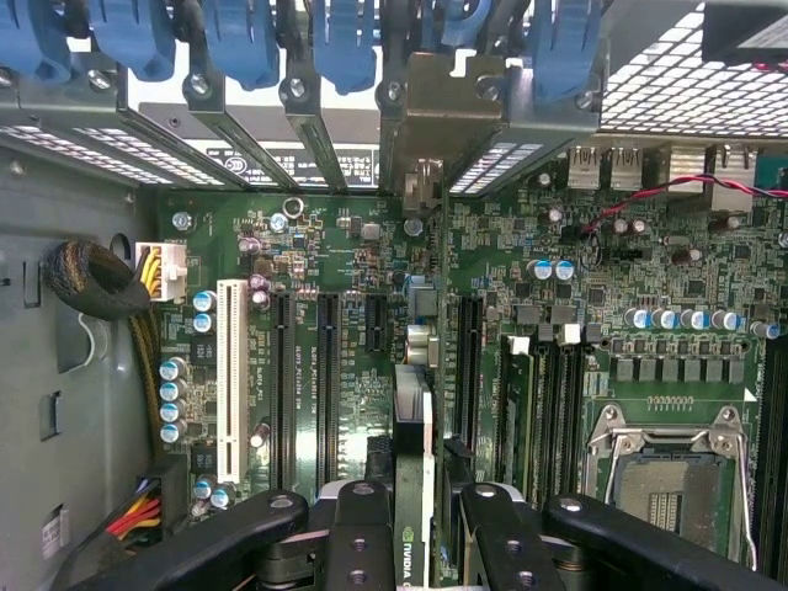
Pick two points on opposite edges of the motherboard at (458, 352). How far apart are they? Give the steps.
Physical size ≈ 27.5 cm
Edges: (161, 328), (765, 378)
Size in pixels = √((765 - 161)² + (378 - 328)²) = 606 px
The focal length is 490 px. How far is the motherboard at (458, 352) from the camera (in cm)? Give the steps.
Distance = focal length × physical size / size in pixels = 490 × 27.5 / 606 = 22.2 cm
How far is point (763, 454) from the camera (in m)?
0.224
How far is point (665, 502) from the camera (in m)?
0.223
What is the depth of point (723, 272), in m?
0.218
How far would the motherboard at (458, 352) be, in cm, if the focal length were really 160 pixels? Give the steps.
Distance = focal length × physical size / size in pixels = 160 × 27.5 / 606 = 7.3 cm
